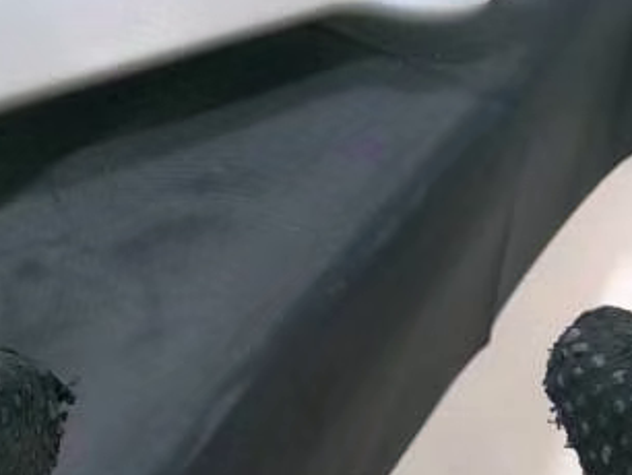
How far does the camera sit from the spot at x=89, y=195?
That's 22 cm.

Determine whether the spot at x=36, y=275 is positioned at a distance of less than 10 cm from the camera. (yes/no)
no

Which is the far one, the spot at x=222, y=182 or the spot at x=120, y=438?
The spot at x=222, y=182 is more distant.

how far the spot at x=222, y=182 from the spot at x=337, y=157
About 4 cm, straight-line.

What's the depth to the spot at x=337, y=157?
Maybe 25 cm.

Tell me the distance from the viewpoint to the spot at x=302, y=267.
22 cm or so.

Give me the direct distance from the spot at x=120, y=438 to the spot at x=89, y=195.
That's roughly 8 cm.

